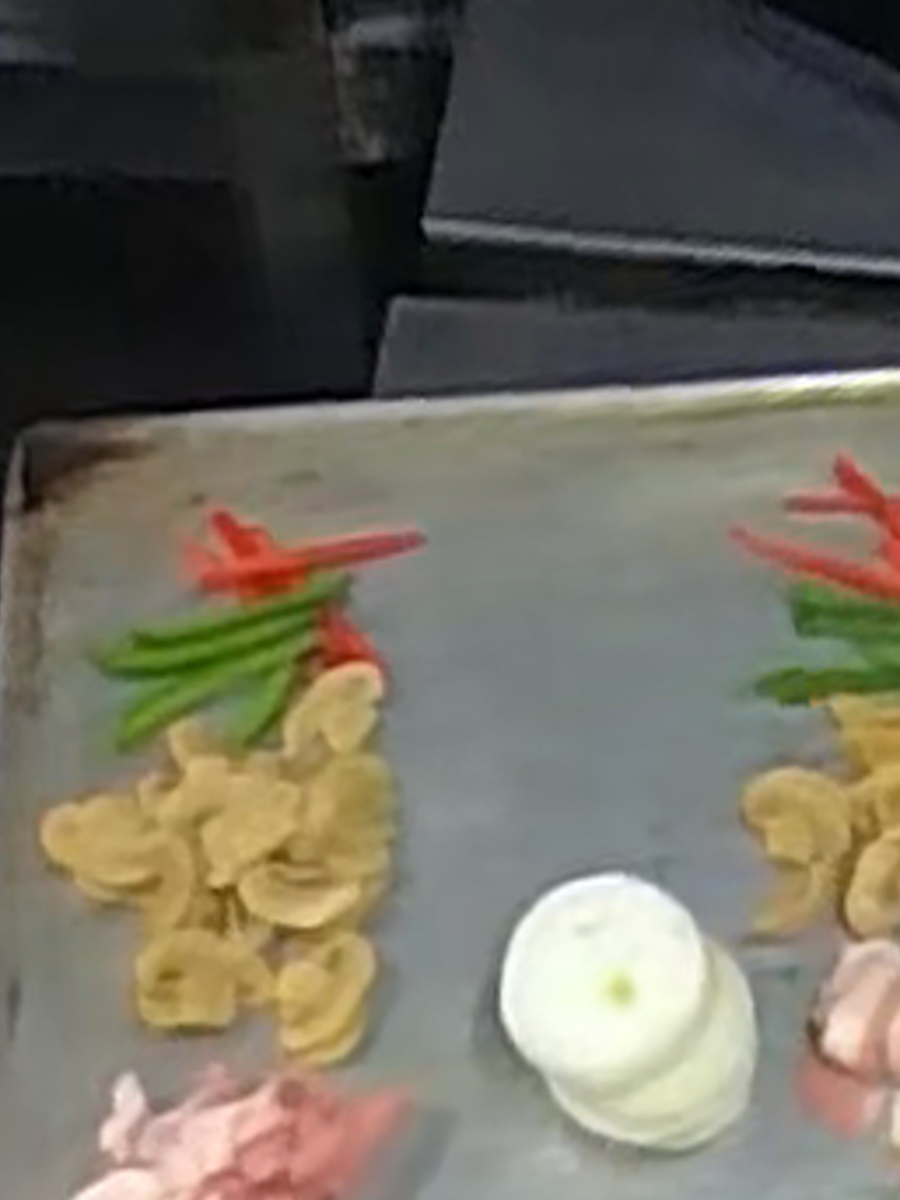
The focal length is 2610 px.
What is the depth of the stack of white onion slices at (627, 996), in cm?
60.9
